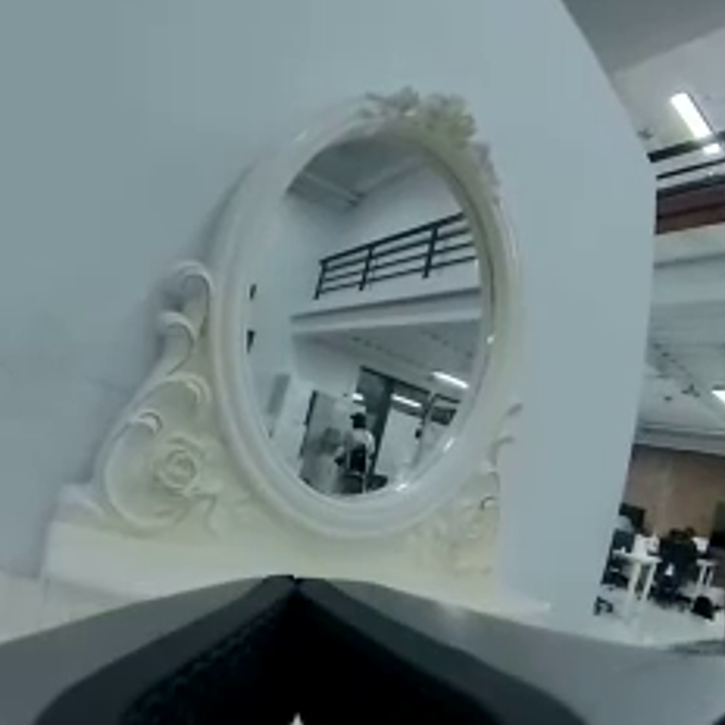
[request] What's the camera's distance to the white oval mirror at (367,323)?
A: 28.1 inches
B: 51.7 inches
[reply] A
